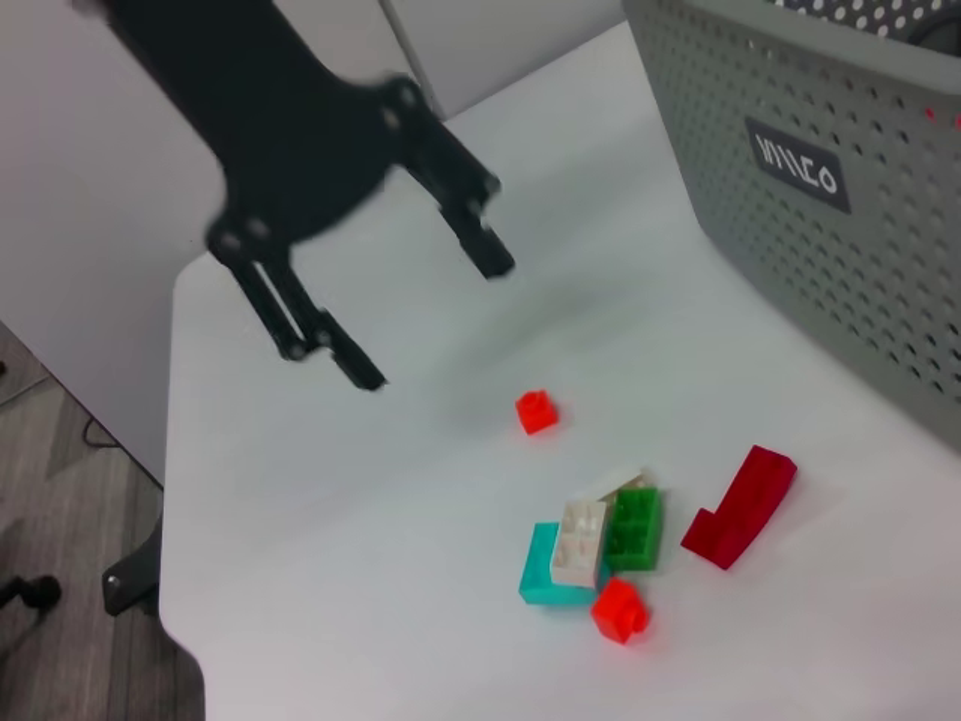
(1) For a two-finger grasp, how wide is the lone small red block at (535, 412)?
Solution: 1.8 centimeters.
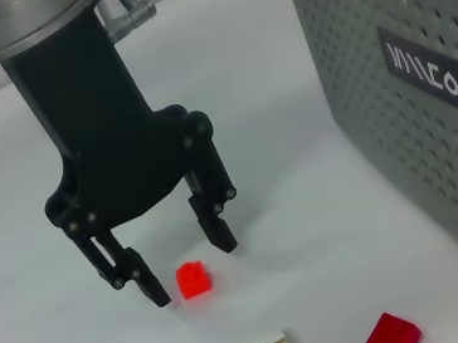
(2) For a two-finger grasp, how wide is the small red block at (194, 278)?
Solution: 1.7 centimeters.
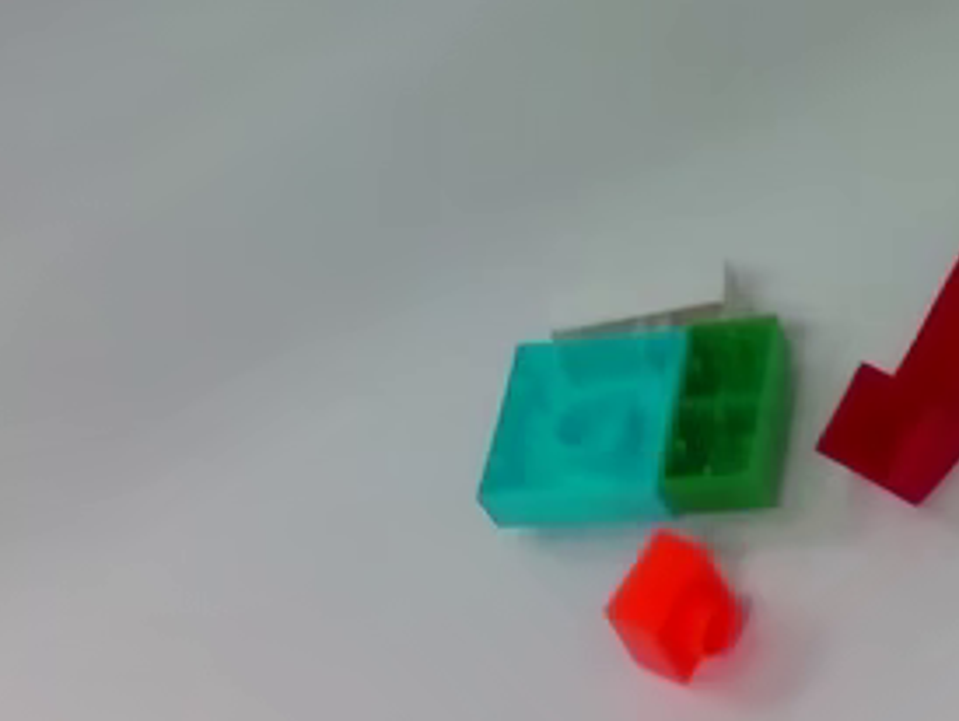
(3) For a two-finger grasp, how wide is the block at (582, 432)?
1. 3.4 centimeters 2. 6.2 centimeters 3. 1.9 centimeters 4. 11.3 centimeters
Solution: 1.
